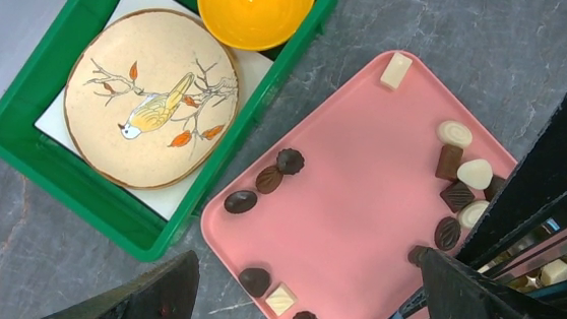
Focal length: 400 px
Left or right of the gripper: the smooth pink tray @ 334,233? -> Right for the smooth pink tray @ 334,233.
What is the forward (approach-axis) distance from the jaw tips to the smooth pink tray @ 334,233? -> Something like 17.7 centimetres.
